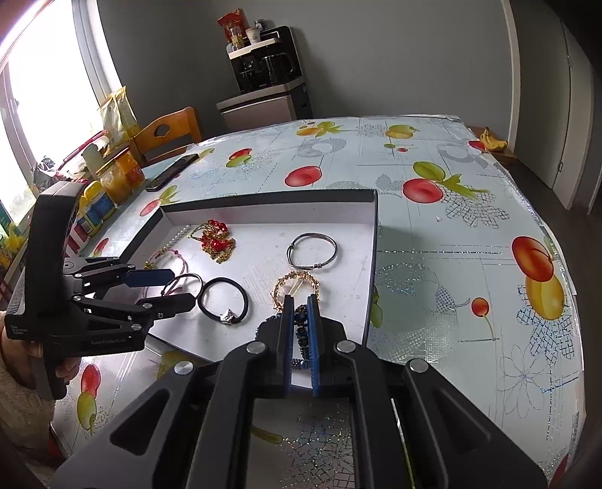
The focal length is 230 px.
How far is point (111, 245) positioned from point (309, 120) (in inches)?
21.15

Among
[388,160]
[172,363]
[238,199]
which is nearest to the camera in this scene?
[172,363]

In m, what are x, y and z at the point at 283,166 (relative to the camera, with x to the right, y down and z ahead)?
(-0.024, -0.131, 0.363)

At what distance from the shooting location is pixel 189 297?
7.11 inches

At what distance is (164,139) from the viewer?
0.730 m

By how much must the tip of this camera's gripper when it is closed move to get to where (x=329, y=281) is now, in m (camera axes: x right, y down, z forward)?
(0.025, -0.008, 0.058)

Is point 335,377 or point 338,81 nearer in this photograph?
point 335,377

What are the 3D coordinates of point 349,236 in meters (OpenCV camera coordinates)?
(0.048, -0.010, 0.216)

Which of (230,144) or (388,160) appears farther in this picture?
(230,144)

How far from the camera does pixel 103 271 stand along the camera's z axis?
0.520ft

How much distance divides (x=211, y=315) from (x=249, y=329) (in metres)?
0.039

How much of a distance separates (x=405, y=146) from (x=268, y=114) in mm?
844

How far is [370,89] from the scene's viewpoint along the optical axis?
1.020 m

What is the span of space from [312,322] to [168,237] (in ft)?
0.939

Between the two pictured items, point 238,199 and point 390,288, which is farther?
point 238,199

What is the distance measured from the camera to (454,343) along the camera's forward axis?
0.124 meters

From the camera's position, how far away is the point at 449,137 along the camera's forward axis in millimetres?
334

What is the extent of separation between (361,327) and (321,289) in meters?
0.046

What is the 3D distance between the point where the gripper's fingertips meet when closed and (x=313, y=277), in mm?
67

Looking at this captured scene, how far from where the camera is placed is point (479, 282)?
0.484 ft

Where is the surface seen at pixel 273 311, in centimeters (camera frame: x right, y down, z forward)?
(-1.9, 5.1, 17.9)

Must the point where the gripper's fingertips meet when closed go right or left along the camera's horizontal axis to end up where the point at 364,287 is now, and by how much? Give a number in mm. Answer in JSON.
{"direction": "right", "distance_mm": 51}

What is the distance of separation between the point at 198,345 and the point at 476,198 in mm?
332

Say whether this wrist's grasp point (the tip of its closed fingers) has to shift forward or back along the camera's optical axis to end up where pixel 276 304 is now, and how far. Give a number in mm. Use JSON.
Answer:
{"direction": "forward", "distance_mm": 50}

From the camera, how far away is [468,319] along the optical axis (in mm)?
132

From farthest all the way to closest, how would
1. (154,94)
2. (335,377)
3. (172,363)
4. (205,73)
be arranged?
(205,73) > (154,94) > (172,363) > (335,377)

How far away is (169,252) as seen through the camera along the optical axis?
0.892 ft
